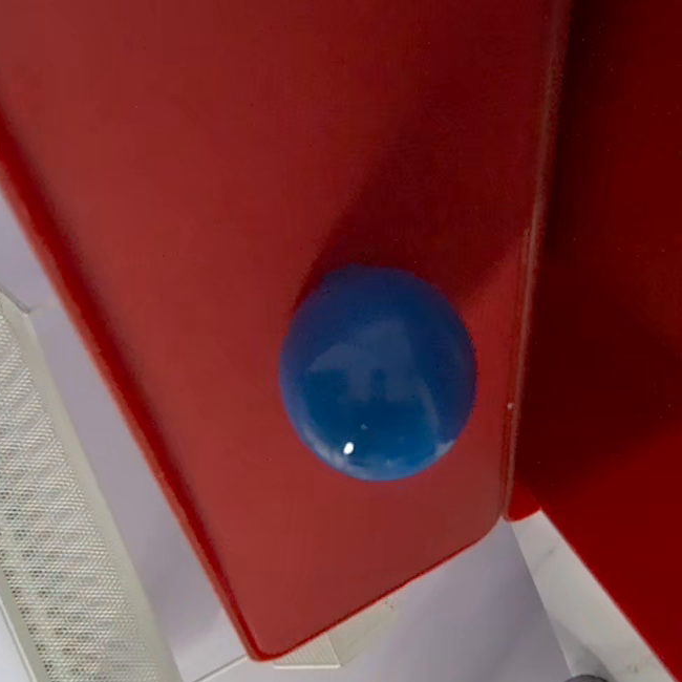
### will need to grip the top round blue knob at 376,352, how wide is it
approximately 3.0 centimetres

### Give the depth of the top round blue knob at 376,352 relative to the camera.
approximately 10.4 centimetres

